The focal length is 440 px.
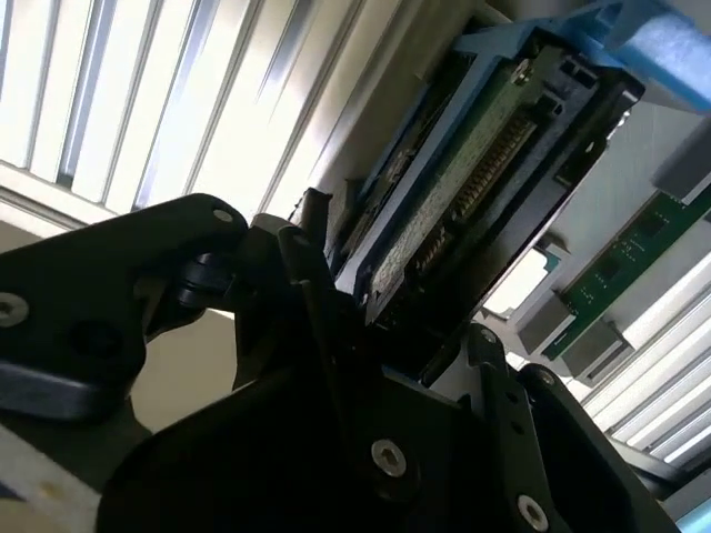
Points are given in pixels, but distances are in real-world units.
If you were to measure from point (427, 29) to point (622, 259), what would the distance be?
155mm

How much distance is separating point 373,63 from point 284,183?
7.5 cm

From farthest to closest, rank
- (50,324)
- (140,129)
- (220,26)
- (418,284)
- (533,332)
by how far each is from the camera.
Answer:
(533,332) → (140,129) → (220,26) → (418,284) → (50,324)

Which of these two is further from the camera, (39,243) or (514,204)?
(514,204)

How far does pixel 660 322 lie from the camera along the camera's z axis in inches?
10.93

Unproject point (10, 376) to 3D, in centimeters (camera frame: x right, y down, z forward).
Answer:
(-4.3, 1.3, 5.4)

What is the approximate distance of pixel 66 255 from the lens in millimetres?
71

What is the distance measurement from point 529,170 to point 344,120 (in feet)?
0.473

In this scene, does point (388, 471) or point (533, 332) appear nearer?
point (388, 471)

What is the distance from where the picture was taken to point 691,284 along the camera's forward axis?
0.263 meters

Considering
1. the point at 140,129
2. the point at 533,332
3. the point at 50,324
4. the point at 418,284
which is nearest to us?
the point at 50,324

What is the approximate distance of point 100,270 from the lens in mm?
72

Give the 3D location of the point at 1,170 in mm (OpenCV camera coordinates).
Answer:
(-190, -54, 233)

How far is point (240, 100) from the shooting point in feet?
0.704

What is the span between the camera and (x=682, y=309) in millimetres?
273

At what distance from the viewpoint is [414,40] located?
0.200 metres

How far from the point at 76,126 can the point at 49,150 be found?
0.071 feet

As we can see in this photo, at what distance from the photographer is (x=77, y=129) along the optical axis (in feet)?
0.730

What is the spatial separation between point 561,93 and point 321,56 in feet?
0.484

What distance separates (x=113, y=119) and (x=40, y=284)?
0.190 m

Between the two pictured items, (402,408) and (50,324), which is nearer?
(50,324)

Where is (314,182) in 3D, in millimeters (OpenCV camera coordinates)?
(-22, -47, 234)

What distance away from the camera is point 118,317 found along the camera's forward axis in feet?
0.217
